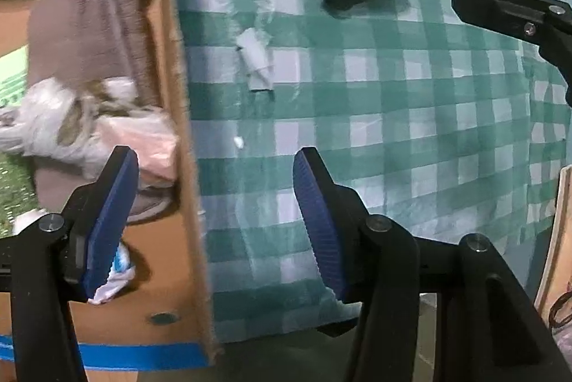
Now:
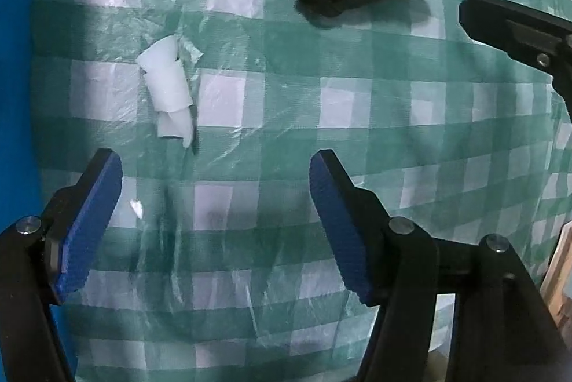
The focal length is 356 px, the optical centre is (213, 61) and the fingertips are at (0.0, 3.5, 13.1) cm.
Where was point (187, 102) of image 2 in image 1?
[268, 65]
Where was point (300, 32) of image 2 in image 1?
[327, 21]
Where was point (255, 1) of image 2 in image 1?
[298, 4]
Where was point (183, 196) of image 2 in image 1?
[267, 130]
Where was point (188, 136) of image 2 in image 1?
[269, 88]
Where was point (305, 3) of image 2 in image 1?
[329, 3]
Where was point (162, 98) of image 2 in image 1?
[255, 63]
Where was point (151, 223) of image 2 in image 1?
[248, 152]
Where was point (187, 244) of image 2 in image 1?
[272, 167]
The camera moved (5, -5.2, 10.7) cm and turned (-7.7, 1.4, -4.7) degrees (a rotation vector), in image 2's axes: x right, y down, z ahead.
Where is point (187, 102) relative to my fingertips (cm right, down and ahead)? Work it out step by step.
In image 1: (268, 65)
Lens distortion: small
Corrected for the turn = (268, 65) rotated by (7.7, -1.4, 4.7) degrees = (261, 21)
Disparity in y = 21 - 102 = -81 px
Pixels from centre = 21 - 61 = -40 px
Depth = (focal length * move down - pixels from centre * move ahead) / disparity = (356 * (-5.2) - (-40) * 10.7) / (-81) = (-1851.2 - (-428)) / (-81) = -1423.2 / (-81) = 17.6 cm
Right of the camera = (x - centre x) * depth / focal length = (187 - 213) * 17.6 / 356 = -1.3 cm
Down from the camera = (y - centre y) * depth / focal length = (102 - 61) * 17.6 / 356 = 2.0 cm
From the fingertips = (right, down, depth) - fingertips = (-1.3, 2.0, 17.6) - (0.0, 3.5, 13.1) = (-1.3, -1.5, 4.5) cm
Between the fingers? no
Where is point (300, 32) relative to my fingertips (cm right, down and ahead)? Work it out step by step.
In image 1: (327, 21)
Lens distortion: small
Corrected for the turn = (327, 21) rotated by (7.7, -1.4, 4.7) degrees = (325, -19)
Disparity in y = -19 - 32 = -51 px
Pixels from centre = -19 - 61 = -80 px
Depth = (focal length * move down - pixels from centre * move ahead) / disparity = (356 * (-5.2) - (-80) * 10.7) / (-51) = (-1851.2 - (-856)) / (-51) = -995.2 / (-51) = 19.5 cm
Right of the camera: about 4.9 cm
Down from the camera: about -1.7 cm
From the fingertips = (right, down, depth) - fingertips = (4.9, -1.7, 19.5) - (0.0, 3.5, 13.1) = (4.9, -5.2, 6.4) cm
Between the fingers? no
